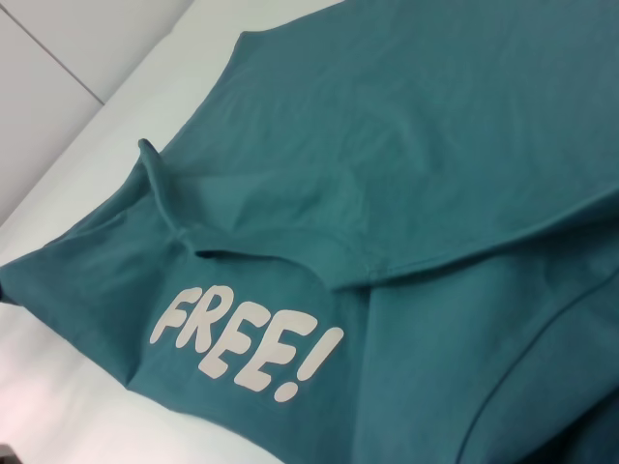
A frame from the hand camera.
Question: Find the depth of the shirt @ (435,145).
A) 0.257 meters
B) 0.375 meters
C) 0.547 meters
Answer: B)

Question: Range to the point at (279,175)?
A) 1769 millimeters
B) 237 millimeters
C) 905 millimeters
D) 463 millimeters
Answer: D)

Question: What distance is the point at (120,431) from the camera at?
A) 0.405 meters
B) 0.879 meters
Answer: A)

